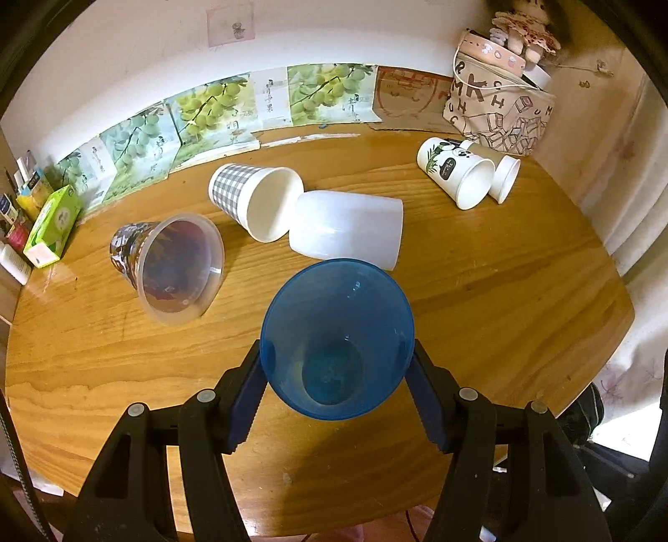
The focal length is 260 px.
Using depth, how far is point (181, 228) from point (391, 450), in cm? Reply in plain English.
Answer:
A straight line from point (181, 228) to point (391, 450) would be 23.1 centimetres long.
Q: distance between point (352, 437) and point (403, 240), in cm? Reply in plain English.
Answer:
Straight-line distance, point (352, 437) to point (403, 240): 18.7 centimetres.
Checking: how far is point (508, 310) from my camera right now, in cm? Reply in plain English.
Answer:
The estimated depth of point (508, 310) from the camera is 21.3 centimetres.
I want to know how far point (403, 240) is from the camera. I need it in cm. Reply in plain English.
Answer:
From the lens, point (403, 240) is about 25.1 centimetres away.
